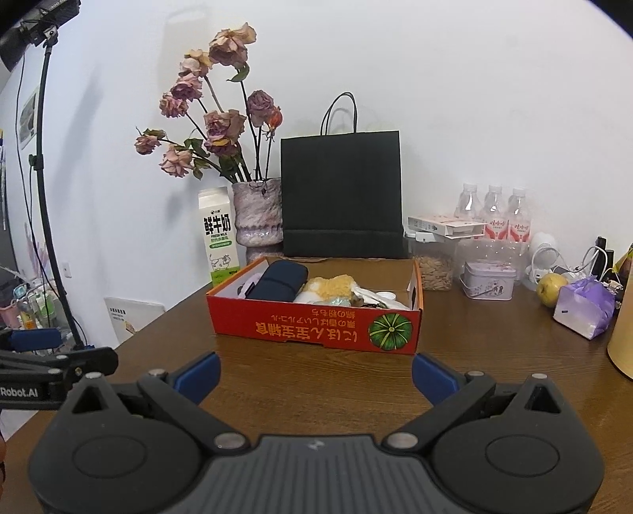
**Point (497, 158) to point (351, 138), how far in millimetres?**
345 millimeters

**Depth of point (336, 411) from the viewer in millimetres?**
300 millimeters

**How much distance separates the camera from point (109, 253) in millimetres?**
986 millimeters

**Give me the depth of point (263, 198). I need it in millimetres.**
607 millimeters

